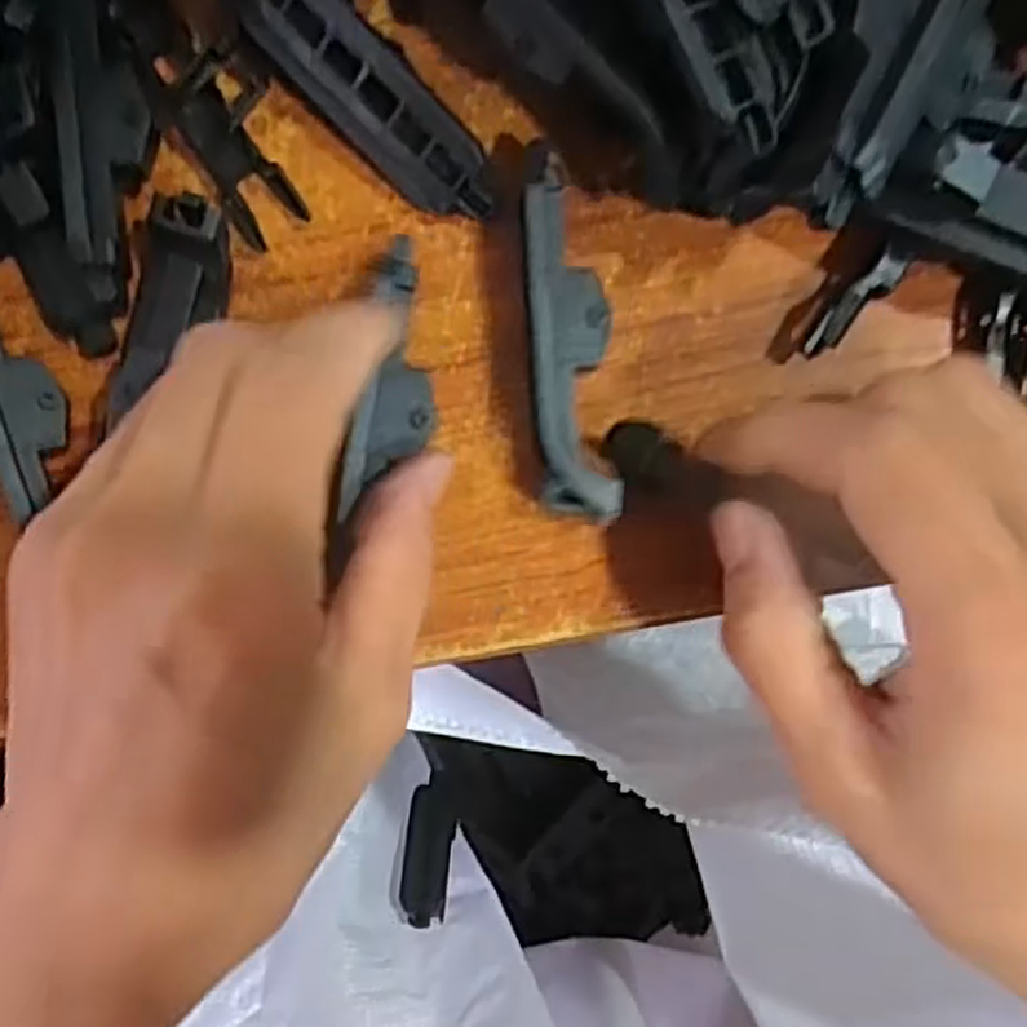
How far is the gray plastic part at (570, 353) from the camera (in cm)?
21.4
